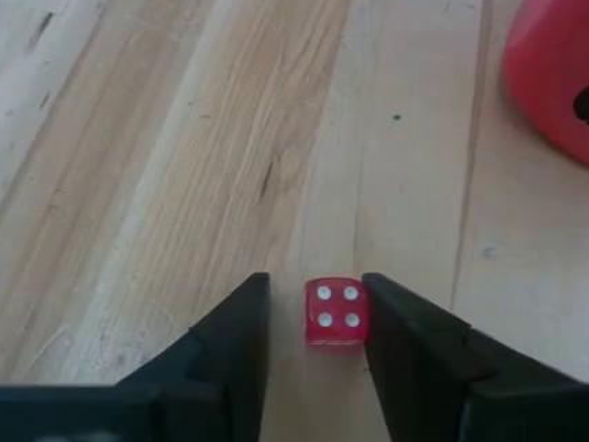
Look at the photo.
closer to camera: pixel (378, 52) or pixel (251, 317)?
pixel (251, 317)
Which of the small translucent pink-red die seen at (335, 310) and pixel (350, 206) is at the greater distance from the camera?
pixel (350, 206)
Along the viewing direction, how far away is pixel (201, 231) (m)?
~0.115 m
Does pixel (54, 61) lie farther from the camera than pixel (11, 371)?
yes
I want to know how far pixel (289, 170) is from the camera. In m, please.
~0.123 m
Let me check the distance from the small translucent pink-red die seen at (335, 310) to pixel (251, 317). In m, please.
~0.026 m
